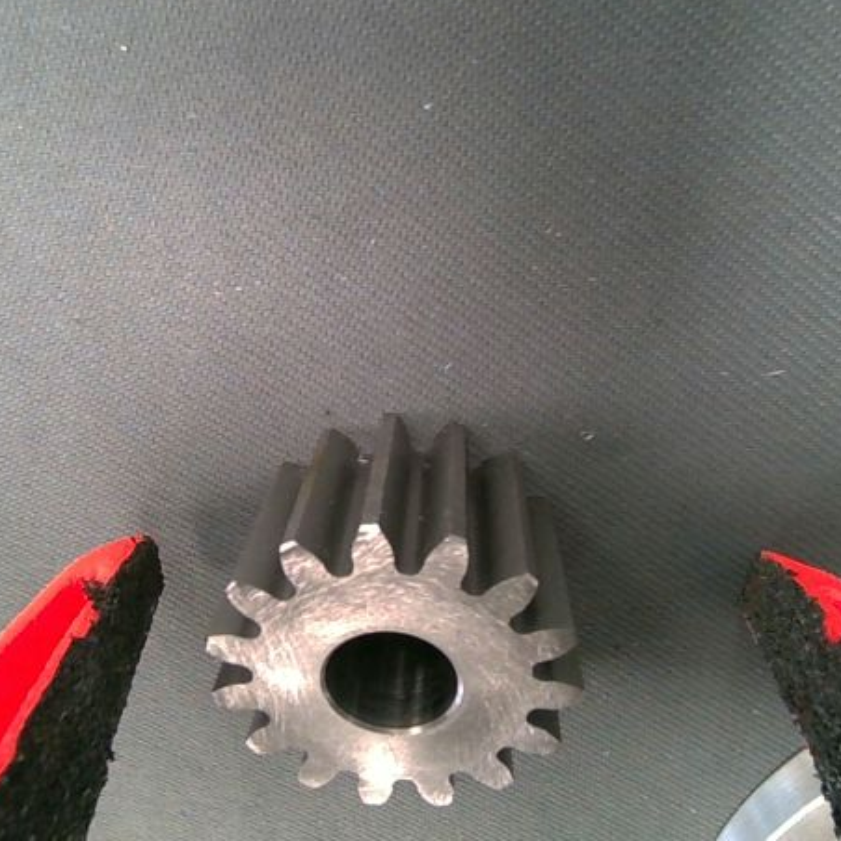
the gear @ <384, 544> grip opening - 4.0 cm
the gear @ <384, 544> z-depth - 7.3 cm
